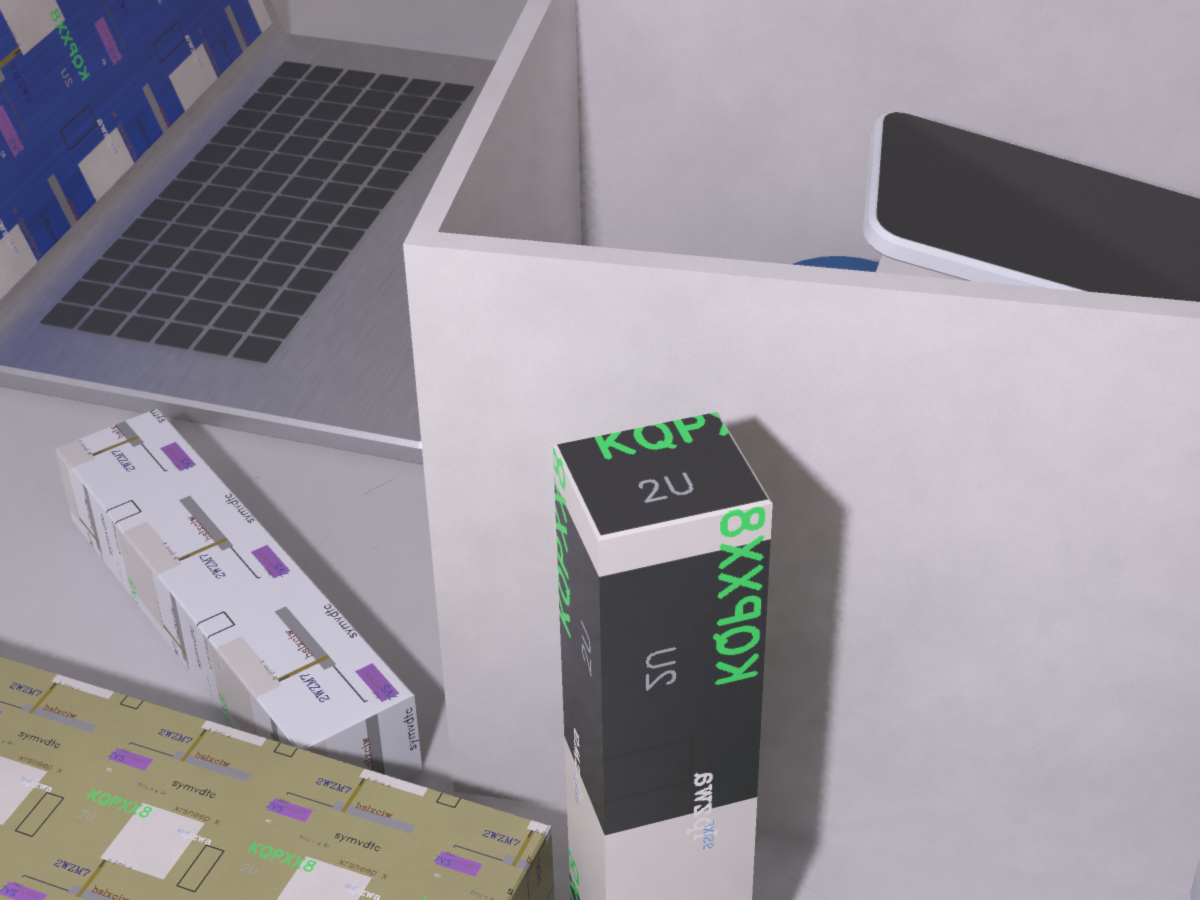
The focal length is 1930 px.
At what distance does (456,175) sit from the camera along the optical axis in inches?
21.71

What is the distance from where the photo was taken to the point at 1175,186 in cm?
68.0

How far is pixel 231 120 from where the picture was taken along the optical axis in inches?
39.70

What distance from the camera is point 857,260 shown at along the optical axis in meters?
0.69

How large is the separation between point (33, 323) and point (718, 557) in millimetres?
492

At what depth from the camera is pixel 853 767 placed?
61.4 cm

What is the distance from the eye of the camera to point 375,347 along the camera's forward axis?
33.31 inches

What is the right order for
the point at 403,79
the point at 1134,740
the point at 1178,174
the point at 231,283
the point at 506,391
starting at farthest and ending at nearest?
the point at 403,79
the point at 231,283
the point at 1178,174
the point at 1134,740
the point at 506,391

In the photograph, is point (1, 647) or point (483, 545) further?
point (1, 647)

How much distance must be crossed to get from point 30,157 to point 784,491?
0.49m

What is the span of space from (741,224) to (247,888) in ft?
1.02

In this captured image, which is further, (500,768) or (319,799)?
(500,768)

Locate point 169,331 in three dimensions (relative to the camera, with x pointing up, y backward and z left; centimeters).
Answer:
(5.3, -85.7, 19.1)

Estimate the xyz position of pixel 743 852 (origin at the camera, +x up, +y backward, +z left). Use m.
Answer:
(-0.114, -0.544, -0.041)

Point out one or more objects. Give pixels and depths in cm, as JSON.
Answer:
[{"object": "laptop", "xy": [217, 215], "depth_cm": 93.6}]

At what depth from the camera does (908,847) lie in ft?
2.07

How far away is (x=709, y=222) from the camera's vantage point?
2.381ft

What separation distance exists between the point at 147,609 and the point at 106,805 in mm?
148
